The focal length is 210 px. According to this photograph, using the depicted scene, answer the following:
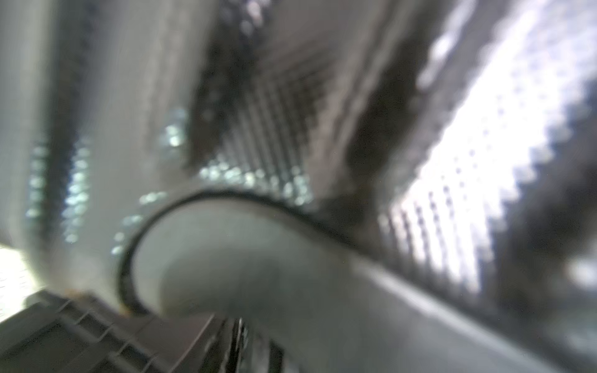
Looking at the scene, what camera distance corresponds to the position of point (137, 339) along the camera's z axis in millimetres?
224

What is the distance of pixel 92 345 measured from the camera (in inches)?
8.27

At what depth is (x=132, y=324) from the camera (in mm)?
235

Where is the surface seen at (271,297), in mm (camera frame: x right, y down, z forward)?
(-6, 27, 53)

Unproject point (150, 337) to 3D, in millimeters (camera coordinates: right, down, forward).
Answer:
(-160, 161, 231)

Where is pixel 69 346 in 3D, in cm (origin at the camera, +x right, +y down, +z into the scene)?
(-22.4, 15.3, 20.8)

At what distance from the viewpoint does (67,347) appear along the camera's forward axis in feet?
0.677

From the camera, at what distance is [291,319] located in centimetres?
5.3

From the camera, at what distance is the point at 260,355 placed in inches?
2.47

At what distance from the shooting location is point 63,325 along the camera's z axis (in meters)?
0.218

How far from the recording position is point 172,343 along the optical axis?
0.234 metres

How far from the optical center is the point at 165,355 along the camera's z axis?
0.221 meters
